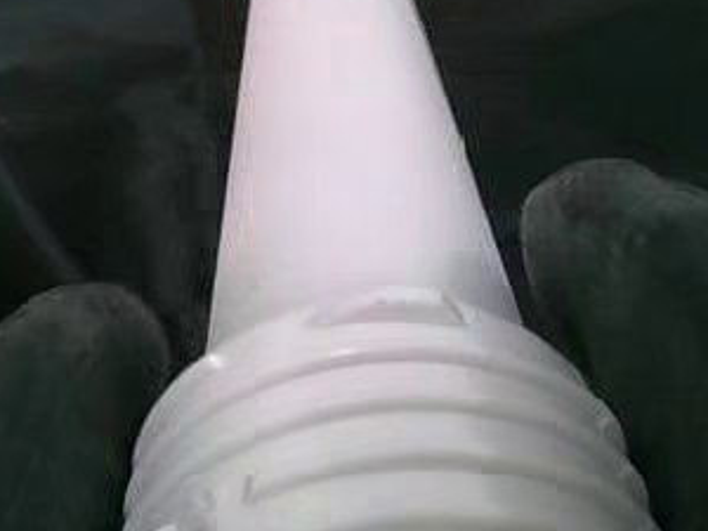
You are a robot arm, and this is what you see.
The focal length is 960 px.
How far does point (126, 444) lie from the point of view of this shot?
Answer: 77 mm
closest to cam between point (411, 81) and point (112, 237)?
Answer: point (411, 81)
delta depth point (164, 114) vs point (484, 348)?
Answer: 224 mm
What's the depth of point (329, 482) in this frame?
Answer: 63 mm
Is point (284, 126) in excess of 220 mm from the lens? Answer yes or no.
Answer: no
Point (329, 482) to point (411, 81), how far?
Answer: 71 mm
